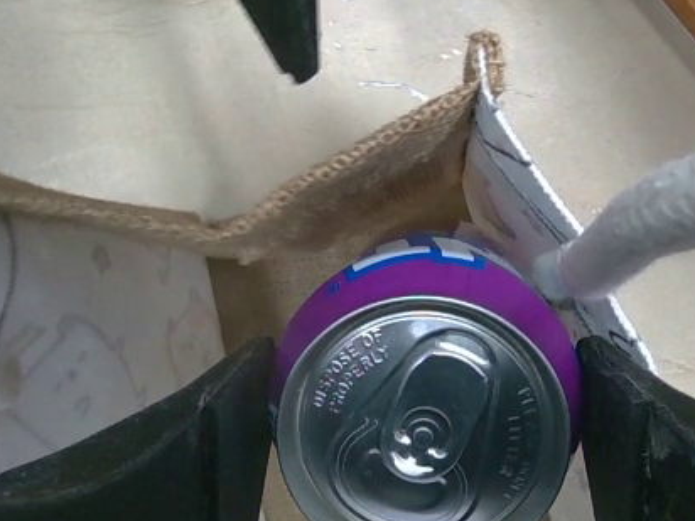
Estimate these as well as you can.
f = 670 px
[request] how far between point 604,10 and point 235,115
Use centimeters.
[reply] The 3D distance between point 604,10 and point 235,115 comes to 16.9 cm.
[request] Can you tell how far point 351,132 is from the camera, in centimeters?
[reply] The depth of point 351,132 is 28.8 cm.
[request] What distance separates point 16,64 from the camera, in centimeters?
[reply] Relative to the camera, point 16,64 sits at a depth of 29.9 cm.
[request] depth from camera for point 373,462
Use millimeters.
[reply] Point 373,462 lies at roughly 122 mm from the camera.
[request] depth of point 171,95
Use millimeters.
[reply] Point 171,95 lies at roughly 294 mm from the camera.
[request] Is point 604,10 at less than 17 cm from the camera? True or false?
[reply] false
